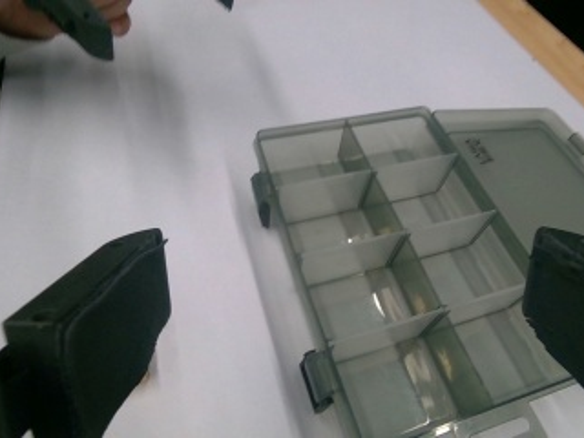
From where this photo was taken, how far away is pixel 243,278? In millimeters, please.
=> 248
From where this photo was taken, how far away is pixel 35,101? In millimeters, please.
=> 326
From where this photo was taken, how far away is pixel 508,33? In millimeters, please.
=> 461
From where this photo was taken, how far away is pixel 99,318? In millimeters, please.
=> 66
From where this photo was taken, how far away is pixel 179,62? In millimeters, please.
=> 363
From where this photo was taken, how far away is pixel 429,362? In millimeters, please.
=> 221
